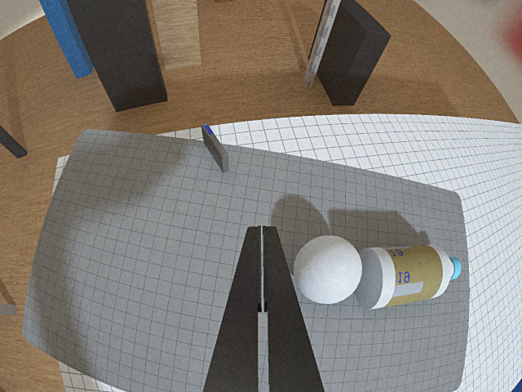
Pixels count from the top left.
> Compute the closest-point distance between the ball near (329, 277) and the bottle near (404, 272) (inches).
0.4 inches
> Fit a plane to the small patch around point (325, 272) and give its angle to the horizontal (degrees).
25 degrees
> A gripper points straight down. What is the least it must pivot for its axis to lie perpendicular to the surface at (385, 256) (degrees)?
35 degrees
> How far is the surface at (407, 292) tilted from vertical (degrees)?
51 degrees
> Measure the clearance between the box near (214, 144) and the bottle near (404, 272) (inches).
7.2 inches
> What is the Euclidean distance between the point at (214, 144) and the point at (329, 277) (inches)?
7.3 inches
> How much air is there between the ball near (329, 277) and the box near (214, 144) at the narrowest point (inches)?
5.0 inches
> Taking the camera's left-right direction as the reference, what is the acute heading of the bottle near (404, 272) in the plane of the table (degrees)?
1 degree
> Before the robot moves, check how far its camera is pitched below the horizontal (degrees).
67 degrees
